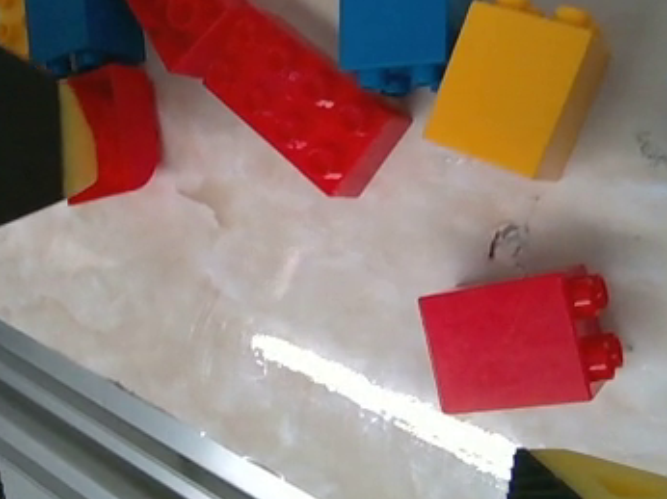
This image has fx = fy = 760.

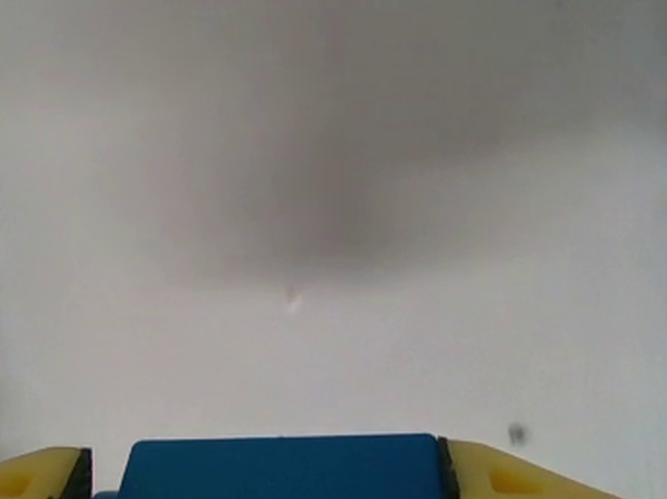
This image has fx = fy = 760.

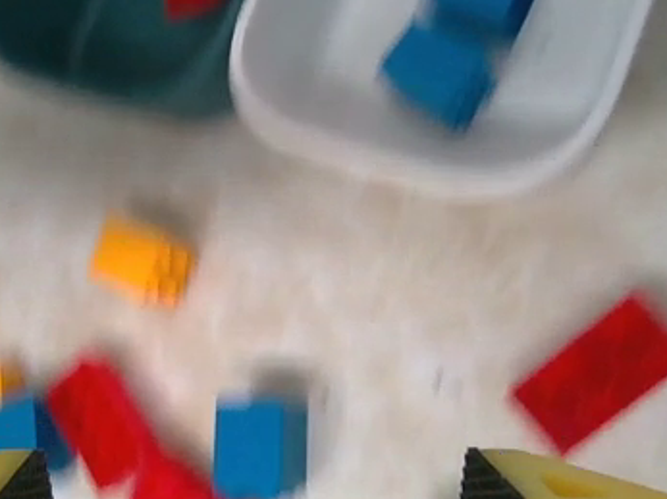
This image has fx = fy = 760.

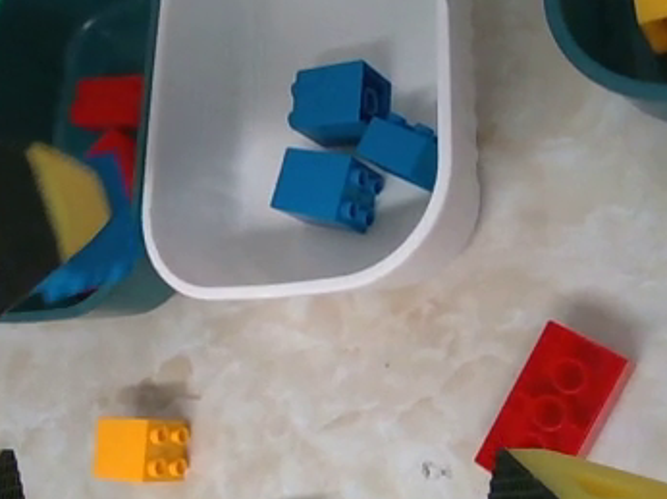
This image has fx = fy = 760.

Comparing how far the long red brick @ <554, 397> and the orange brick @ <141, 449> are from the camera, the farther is the orange brick.
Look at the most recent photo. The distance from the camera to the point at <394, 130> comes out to 34.9 centimeters.
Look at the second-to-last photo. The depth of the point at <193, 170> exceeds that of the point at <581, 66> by 6.0 centimeters.
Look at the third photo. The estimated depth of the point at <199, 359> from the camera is 38.0 centimeters.
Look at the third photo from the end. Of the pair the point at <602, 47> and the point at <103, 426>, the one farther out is the point at <103, 426>.
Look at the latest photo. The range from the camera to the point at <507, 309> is 34.1 centimeters.
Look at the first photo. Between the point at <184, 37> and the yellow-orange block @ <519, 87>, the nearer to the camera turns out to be the yellow-orange block @ <519, 87>.
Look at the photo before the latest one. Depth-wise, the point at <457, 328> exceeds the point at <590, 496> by 26.2 centimeters.
